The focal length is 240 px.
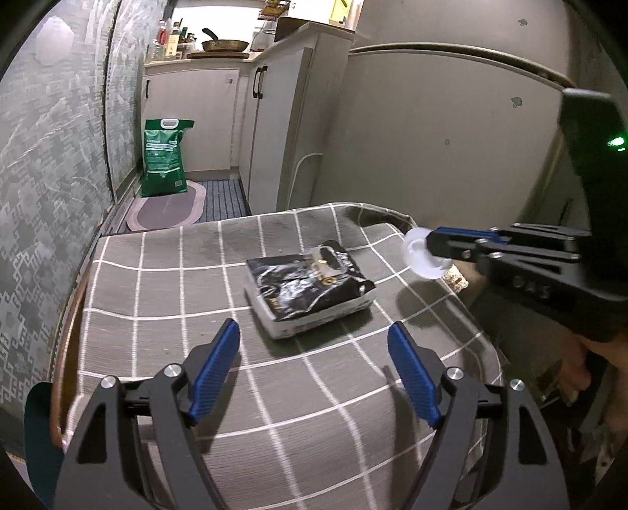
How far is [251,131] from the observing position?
878mm

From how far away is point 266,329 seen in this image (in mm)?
132

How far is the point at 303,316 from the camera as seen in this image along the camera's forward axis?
12.7cm

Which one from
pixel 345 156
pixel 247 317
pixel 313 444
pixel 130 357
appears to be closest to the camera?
pixel 313 444

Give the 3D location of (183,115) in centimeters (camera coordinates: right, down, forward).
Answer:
(-67.3, -76.0, 96.8)

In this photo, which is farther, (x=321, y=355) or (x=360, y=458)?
(x=321, y=355)

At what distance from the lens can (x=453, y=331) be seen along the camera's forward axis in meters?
0.14

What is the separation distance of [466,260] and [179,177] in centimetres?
131.8

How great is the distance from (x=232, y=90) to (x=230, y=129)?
0.23 metres

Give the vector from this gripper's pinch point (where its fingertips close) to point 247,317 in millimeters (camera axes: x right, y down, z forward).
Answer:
(-39, 0, 11)

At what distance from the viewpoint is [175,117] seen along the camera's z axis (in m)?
0.95

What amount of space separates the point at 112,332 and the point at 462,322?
23.2 centimetres

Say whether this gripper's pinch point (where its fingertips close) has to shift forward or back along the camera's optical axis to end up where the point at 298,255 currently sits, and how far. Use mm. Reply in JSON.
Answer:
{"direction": "forward", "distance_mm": 32}

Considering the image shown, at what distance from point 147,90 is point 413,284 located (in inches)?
55.47

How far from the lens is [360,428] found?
0.09m

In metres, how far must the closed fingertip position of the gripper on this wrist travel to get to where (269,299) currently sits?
0.03

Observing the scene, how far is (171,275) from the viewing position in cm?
15.1

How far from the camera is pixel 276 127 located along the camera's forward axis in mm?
552

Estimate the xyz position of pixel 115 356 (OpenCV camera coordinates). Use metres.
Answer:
(-0.109, 0.053, 0.092)

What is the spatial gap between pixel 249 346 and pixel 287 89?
54.2cm

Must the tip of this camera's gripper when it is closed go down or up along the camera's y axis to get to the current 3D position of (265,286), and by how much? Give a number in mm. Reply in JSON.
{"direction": "up", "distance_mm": 19}

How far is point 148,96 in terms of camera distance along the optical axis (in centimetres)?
80.3

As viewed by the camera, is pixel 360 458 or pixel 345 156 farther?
pixel 345 156

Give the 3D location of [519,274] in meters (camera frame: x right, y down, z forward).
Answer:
(0.092, 0.006, 0.077)

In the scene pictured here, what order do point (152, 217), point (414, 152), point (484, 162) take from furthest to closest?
point (152, 217) → point (414, 152) → point (484, 162)

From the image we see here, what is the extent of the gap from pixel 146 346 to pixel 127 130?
52.08 inches

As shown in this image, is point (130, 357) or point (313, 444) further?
point (130, 357)
